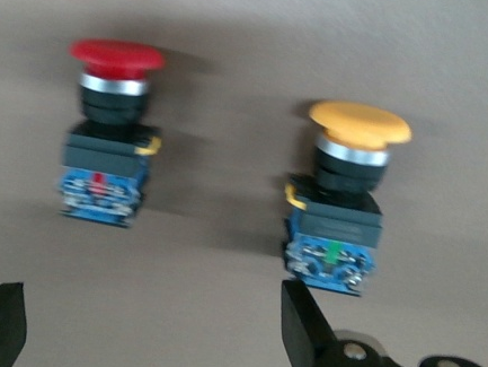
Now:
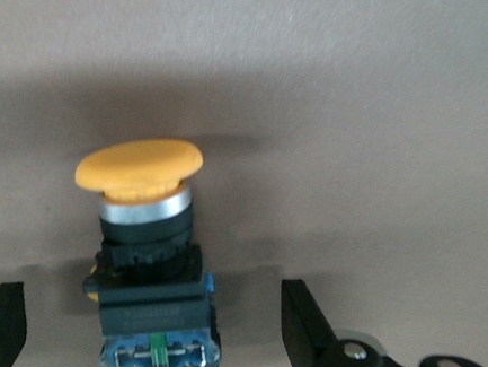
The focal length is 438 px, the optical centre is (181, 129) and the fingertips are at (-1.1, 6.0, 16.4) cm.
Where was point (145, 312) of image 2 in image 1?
[334, 224]
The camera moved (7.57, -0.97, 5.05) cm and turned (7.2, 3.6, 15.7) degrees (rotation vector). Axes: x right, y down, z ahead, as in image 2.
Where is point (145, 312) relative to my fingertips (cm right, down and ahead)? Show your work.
In image 1: (334, 224)
Lens distortion: small
With the camera's turn undone = (334, 224) rotated by (-7.2, -3.6, -15.7) degrees = (336, 238)
Shift in x = 336 - 145 = 191 px
Pixels from centre = 336 - 181 = 155 px
Depth = (focal length * move right - pixels from centre * move ahead) / shift = (438 * 7.57 - 155 * 5.05) / 191 = (3315.66 - 782.75) / 191 = 2532.91 / 191 = 13.3 cm
Right of the camera = (x - centre x) * depth / focal length = (145 - 181) * 13.3 / 438 = -1.1 cm
Down from the camera = (y - centre y) * depth / focal length = (312 - 129) * 13.3 / 438 = 5.6 cm
From the fingertips = (right, down, depth) - fingertips = (-1.1, 5.6, 13.3) - (-1.1, 6.0, 16.4) = (0.0, -0.4, -3.1) cm
Would the fingertips close on that exact spot? maybe
